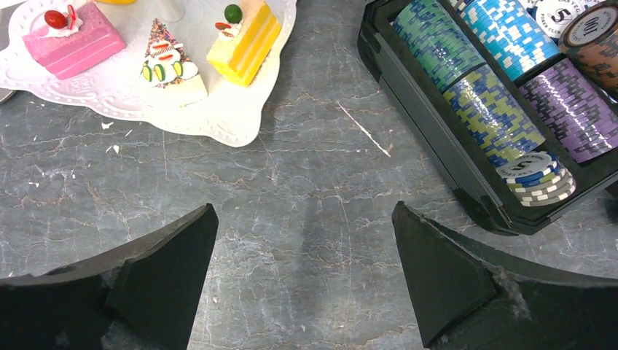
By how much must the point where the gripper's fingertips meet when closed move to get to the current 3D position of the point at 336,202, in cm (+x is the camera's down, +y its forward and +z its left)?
(0.5, 11.7, -2.6)

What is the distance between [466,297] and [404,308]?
0.184m

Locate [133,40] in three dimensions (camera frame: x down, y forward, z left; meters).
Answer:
(-0.129, 0.297, 0.165)

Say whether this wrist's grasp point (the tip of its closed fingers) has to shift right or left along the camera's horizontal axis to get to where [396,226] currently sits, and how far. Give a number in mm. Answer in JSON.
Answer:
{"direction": "right", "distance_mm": 42}

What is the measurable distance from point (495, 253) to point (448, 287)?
0.054 ft

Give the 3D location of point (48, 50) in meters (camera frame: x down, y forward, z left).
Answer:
(-0.104, 0.258, 0.214)

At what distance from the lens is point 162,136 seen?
280mm

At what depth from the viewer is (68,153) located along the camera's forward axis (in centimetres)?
27.7

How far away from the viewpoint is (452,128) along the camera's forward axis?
227mm

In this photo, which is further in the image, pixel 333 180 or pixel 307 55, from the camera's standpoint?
pixel 307 55

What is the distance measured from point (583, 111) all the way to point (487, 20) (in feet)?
0.303

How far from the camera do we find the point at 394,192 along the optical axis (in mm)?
268

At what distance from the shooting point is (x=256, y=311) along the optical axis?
247 mm

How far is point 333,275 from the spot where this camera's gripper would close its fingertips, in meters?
0.123

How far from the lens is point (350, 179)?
0.887ft

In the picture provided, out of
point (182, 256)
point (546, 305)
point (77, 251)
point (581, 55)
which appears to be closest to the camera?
point (546, 305)

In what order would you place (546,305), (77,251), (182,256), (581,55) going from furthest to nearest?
(77,251) > (581,55) > (182,256) > (546,305)

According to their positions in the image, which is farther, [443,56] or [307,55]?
[307,55]

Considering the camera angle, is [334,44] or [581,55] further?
[334,44]

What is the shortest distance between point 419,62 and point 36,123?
337 mm

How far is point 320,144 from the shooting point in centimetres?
27.8

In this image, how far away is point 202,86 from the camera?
0.271 m

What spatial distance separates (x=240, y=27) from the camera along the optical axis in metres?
0.255

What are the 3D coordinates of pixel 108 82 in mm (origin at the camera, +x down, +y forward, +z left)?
(-86, 285, 181)

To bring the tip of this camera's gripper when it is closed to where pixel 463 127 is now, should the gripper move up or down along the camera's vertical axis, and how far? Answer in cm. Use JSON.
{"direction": "up", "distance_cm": 5.2}

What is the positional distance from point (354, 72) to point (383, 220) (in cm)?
13.8

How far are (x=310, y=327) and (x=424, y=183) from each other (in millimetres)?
150
